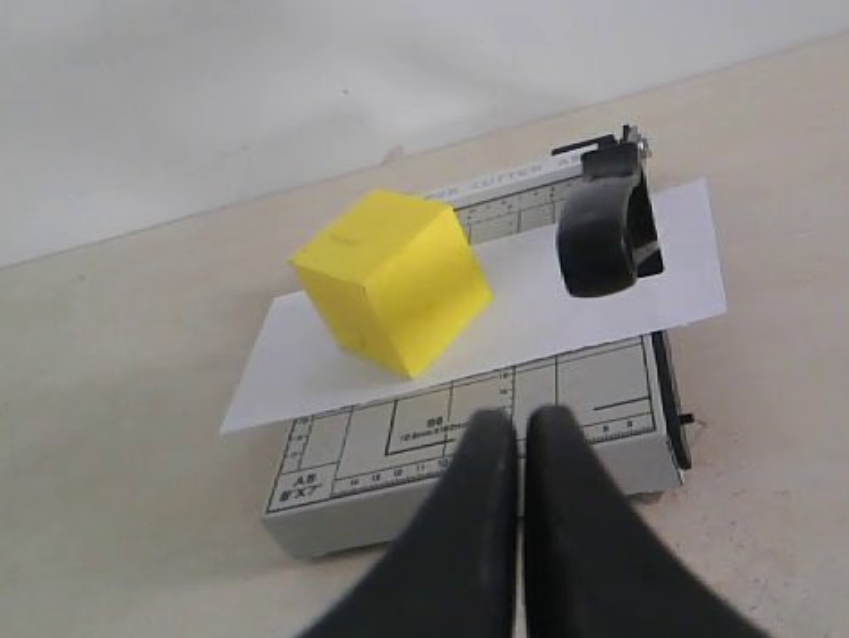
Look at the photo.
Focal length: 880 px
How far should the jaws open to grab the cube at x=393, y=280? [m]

0.084 meters.

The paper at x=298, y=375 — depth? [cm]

44.6 centimeters.

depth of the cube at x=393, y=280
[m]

0.394 meters.

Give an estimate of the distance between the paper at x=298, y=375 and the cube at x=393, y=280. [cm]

9.1 centimeters.

